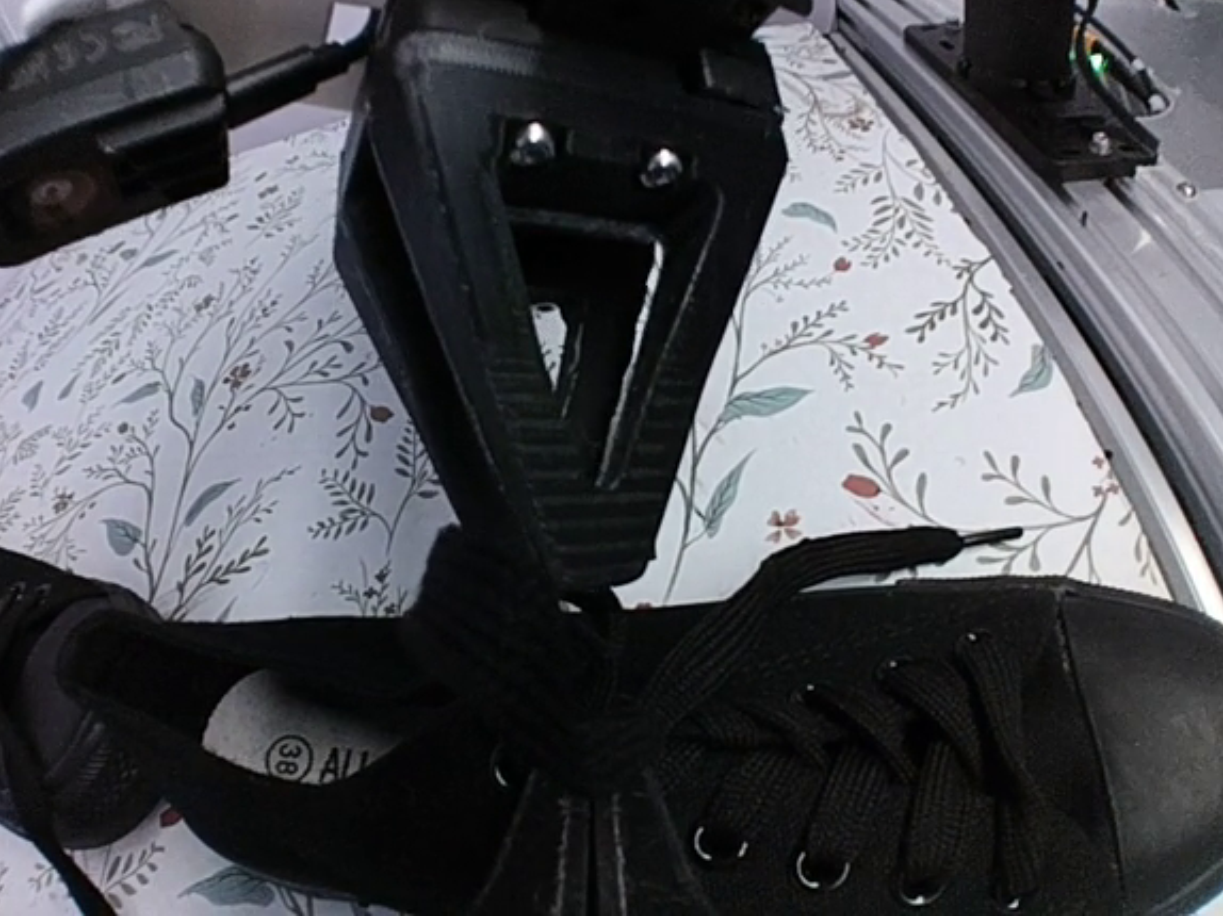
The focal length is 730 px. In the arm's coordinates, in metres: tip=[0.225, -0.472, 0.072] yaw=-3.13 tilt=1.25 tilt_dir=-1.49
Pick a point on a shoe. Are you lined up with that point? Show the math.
Shoe: pixel (35, 761)
Going straight down, the gripper lands at: (593, 761)
Gap right in the image ≈ -0.152 m
Gap up in the image ≈ -0.001 m
Image right, in the arm's axes = (cos(yaw), sin(yaw)) = (cos(-3.13), sin(-3.13)) = (-1.000, -0.012)
Image up, in the arm's axes = (-sin(yaw), cos(yaw)) = (0.012, -1.000)
Move = gap right × image right + gap up × image up = -0.152 × (-1.000, -0.012) + (-0.001) × (0.012, -1.000) = (0.152, 0.003) m
New position = tip + move = (0.225, -0.472) + (0.152, 0.003) = (0.377, -0.469) m
Length of the move = √(0.152² + 0.003²) = 0.152 m
Lined up (within 0.02 m)? 0.152 ≥ 0.02, so no
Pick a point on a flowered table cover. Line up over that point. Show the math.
Flowered table cover: pixel (173, 420)
Going straight down, the gripper lands at: (593, 761)
Gap right in the image ≈ -0.209 m
Gap up in the image ≈ 0.170 m
Image right, in the arm's axes = (cos(yaw), sin(yaw)) = (cos(-3.13), sin(-3.13)) = (-1.000, -0.012)
Image up, in the arm's axes = (-sin(yaw), cos(yaw)) = (0.012, -1.000)
Move = gap right × image right + gap up × image up = -0.209 × (-1.000, -0.012) + 0.170 × (0.012, -1.000) = (0.211, -0.167) m
New position = tip + move = (0.225, -0.472) + (0.211, -0.167) = (0.436, -0.639) m
Length of the move = √(0.211² + (-0.167)²) = 0.269 m
Already lined up (within 0.02 m)? 0.269 ≥ 0.02, so no
